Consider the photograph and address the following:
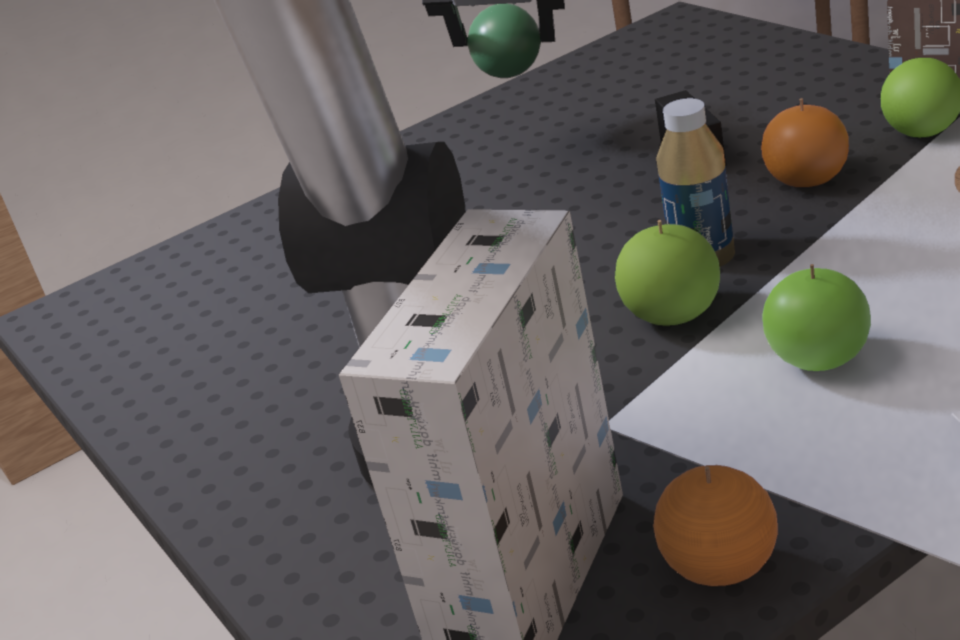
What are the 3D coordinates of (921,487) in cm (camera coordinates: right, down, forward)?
(25.8, 9.8, 77.0)

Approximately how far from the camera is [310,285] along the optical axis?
79.8 centimetres

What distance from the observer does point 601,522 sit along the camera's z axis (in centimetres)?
78.6

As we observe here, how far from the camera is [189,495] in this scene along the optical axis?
912 millimetres

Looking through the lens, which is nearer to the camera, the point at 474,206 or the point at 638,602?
the point at 638,602

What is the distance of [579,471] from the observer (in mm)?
747

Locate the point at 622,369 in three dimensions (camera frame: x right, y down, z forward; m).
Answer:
(0.101, 0.035, 0.934)

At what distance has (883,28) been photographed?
289.6 centimetres

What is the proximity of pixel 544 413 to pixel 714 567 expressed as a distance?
12.5 centimetres

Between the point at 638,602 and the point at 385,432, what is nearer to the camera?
the point at 385,432

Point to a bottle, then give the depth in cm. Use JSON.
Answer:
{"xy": [695, 177], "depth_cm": 98.0}

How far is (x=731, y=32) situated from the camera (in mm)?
1422

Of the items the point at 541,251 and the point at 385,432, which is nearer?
the point at 385,432

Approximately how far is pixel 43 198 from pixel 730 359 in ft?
8.073

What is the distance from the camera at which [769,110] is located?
4.070 feet

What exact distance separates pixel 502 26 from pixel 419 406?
63.0 cm

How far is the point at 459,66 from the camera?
322.3cm

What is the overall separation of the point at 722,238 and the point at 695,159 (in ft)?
0.239
